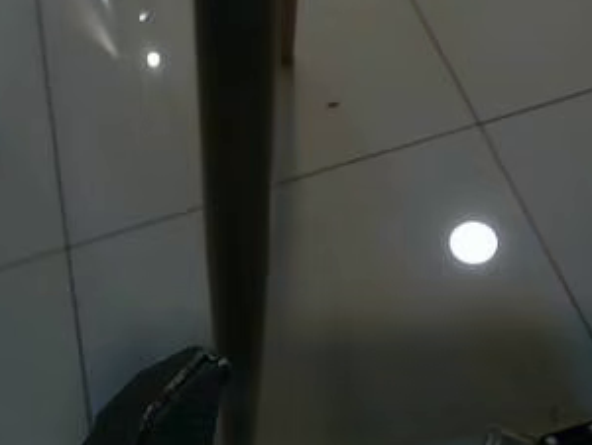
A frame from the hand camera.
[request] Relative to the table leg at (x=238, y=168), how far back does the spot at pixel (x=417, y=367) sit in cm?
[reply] Approximately 40.8 centimeters.
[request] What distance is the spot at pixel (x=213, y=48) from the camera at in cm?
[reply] Approximately 44.5 centimeters.
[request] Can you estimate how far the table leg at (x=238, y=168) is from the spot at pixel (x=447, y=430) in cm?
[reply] Approximately 48.8 centimeters.
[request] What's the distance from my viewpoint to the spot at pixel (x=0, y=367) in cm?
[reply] Approximately 102.3 centimeters.
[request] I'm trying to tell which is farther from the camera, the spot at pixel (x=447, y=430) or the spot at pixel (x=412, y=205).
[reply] The spot at pixel (x=412, y=205).
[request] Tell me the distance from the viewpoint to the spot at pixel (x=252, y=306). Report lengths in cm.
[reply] Approximately 63.1 centimeters.
